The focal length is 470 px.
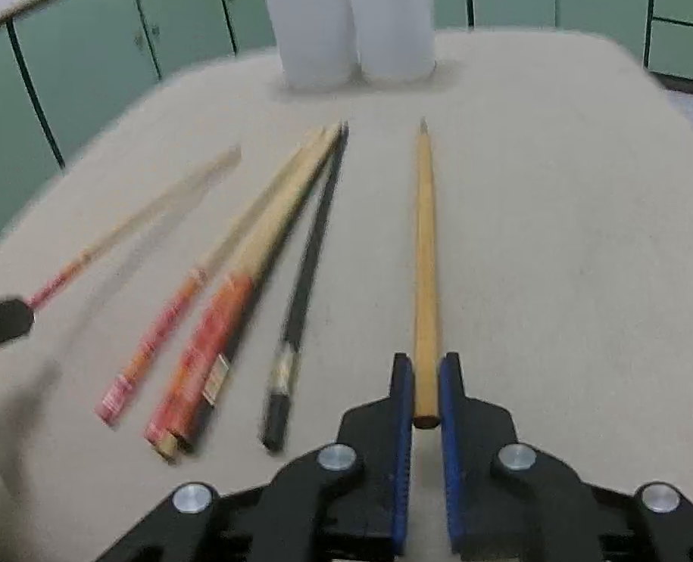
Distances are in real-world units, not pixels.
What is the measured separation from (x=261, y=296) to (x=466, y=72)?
0.955ft

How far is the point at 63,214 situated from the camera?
33.6 centimetres

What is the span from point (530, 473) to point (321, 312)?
0.14 m

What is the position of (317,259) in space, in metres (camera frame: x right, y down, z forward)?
(-0.014, -0.010, 0.224)

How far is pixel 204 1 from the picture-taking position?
161.5 centimetres

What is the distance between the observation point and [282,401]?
164 millimetres

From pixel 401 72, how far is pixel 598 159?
8.06 inches

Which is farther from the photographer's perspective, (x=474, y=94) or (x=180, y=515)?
(x=474, y=94)

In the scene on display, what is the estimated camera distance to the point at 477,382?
157 mm

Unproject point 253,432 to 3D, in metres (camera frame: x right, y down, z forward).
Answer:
(-0.035, 0.055, 0.161)

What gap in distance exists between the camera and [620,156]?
23.9 centimetres

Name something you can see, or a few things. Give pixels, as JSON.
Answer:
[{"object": "plain wooden chopstick", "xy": [423, 230]}]

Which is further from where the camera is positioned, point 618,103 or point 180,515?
point 618,103

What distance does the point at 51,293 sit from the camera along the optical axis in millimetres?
212

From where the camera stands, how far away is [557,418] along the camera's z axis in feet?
0.45

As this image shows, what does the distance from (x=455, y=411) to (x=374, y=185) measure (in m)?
0.19

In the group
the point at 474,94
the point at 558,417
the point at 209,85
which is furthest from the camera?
the point at 209,85

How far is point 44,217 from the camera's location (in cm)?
34.4
